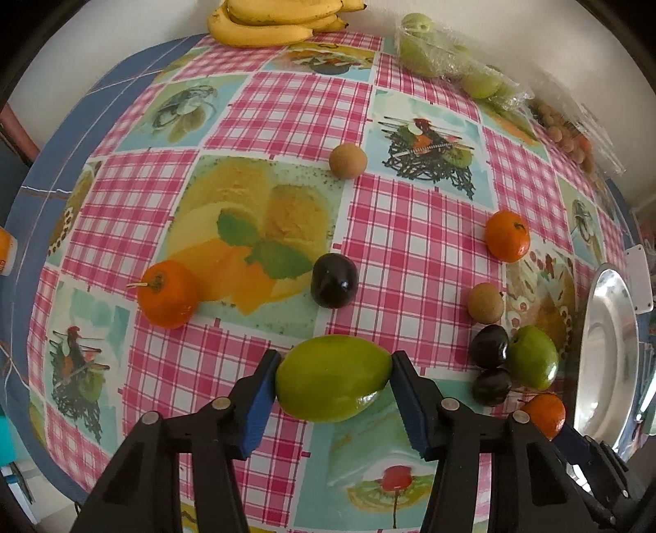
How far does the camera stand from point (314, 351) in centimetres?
10.0

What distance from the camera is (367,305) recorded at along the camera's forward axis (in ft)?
0.48

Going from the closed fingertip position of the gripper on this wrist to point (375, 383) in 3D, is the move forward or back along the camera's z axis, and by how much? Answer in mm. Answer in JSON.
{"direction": "back", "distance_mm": 33}

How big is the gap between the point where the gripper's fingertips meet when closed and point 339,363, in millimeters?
35

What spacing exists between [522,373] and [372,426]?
0.10 m

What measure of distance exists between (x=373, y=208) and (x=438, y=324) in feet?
0.28

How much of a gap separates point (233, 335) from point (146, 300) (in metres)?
0.05

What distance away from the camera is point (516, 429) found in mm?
54

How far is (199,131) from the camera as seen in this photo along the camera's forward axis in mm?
166

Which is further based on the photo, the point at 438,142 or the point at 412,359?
the point at 438,142

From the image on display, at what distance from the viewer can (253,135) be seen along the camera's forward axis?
16.8 cm

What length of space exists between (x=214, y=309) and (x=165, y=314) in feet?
0.11

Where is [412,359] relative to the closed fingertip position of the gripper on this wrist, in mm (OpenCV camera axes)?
(48, 8, 11)

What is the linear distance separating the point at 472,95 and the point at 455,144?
0.429 ft

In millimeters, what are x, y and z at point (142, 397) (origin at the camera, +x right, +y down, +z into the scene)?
(-123, 70, 118)

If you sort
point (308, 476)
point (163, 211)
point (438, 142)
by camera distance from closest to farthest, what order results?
point (308, 476), point (163, 211), point (438, 142)

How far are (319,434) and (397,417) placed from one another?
4.7 cm

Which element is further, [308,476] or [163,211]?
[163,211]

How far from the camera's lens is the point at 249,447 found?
0.202ft

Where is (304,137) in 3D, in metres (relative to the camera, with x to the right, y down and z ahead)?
(-0.022, -0.118, 0.171)

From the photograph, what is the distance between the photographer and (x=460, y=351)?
14.6 centimetres

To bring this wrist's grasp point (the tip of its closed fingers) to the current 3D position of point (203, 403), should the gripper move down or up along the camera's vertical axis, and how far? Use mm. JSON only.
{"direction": "down", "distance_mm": 33}

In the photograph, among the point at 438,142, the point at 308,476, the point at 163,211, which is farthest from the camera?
the point at 438,142

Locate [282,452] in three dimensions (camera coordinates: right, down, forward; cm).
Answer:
(-2.9, 9.5, 12.2)

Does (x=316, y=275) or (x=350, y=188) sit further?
(x=350, y=188)

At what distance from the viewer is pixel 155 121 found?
16.7 cm

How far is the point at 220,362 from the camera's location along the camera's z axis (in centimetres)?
13.1
